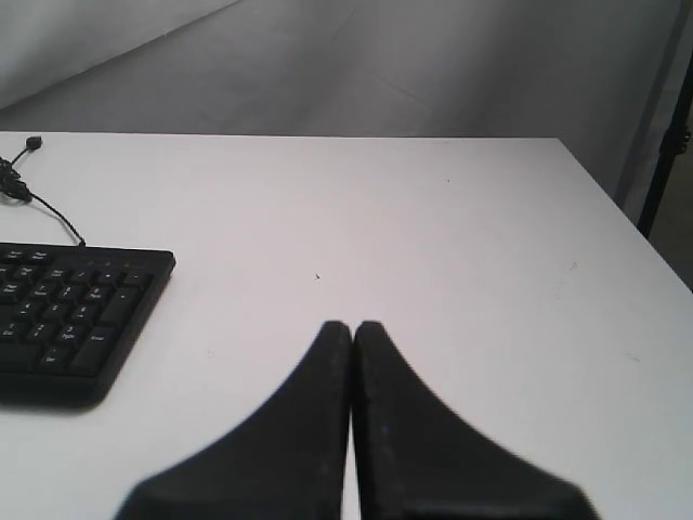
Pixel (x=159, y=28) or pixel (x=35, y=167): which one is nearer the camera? pixel (x=35, y=167)
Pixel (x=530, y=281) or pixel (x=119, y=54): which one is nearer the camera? pixel (x=530, y=281)
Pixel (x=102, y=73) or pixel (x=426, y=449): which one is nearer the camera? pixel (x=426, y=449)
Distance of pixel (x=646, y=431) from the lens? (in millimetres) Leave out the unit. 318
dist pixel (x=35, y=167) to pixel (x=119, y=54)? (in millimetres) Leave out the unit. 325
